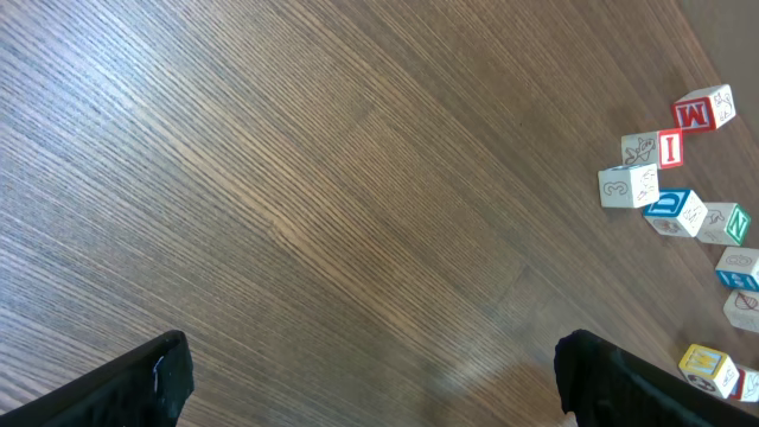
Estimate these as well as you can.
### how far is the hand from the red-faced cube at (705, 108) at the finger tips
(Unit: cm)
38.2 centimeters

